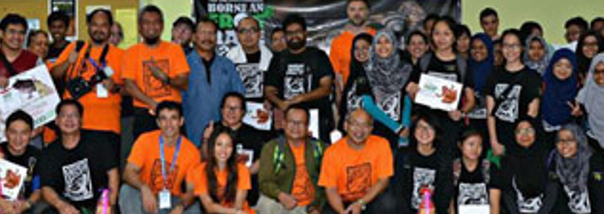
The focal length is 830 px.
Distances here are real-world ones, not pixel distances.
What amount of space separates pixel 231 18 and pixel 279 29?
97 centimetres

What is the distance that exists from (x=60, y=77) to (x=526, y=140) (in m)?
3.34

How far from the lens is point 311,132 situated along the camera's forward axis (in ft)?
21.0

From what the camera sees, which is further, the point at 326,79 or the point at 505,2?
the point at 505,2

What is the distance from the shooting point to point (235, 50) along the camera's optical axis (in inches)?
263

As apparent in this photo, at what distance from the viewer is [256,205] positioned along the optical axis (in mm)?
5836

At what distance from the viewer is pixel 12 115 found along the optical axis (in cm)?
543

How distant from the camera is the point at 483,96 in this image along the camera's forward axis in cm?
611

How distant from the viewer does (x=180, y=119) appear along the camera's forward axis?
222 inches

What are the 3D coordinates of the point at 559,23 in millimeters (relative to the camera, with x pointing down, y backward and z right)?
(-835, -8536, 2592)

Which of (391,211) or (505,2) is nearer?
(391,211)

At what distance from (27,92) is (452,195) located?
119 inches

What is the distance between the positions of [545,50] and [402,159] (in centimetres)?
167

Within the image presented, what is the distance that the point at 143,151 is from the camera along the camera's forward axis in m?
5.63

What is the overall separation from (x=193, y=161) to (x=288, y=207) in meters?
0.73

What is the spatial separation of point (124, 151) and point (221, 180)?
120 centimetres

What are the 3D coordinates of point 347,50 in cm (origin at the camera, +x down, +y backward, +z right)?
(-45, -666, 36)

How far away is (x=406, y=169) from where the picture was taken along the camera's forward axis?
225 inches

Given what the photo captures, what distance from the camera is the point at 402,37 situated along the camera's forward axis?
27.2 ft

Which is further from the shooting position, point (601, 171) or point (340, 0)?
point (340, 0)

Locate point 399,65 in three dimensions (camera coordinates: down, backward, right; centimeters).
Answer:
(-30, -609, 70)
